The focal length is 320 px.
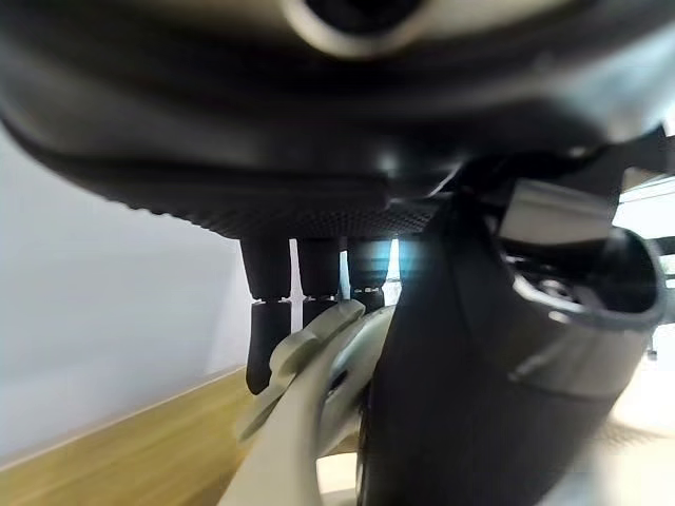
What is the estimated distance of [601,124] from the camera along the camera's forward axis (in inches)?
2.04

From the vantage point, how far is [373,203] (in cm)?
6.3

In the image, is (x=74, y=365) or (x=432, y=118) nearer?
(x=432, y=118)

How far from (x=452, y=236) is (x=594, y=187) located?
0.083ft

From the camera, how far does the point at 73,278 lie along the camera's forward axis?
137 millimetres

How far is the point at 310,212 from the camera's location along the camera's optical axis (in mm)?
71

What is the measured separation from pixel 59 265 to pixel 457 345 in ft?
0.525

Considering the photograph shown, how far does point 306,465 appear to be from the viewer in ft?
0.214

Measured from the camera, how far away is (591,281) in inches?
2.23

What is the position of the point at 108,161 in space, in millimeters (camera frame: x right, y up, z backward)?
(-38, 16, -50)

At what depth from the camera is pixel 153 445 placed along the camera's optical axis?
13.7 cm

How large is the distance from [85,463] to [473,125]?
0.168m

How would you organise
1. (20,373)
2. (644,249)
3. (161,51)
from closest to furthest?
(161,51) → (644,249) → (20,373)

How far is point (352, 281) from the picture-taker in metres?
0.141

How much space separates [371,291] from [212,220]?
3.42 inches

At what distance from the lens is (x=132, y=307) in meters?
0.155

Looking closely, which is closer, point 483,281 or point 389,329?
point 483,281

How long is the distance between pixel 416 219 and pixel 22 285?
0.491 ft

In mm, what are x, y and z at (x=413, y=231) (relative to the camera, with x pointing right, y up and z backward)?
(16, 9, -83)

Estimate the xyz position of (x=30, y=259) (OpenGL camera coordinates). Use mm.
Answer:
(-126, 3, -126)

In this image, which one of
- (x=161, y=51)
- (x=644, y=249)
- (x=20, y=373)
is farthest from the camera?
(x=20, y=373)

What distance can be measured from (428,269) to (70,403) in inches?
5.94

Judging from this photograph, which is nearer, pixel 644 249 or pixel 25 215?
pixel 644 249
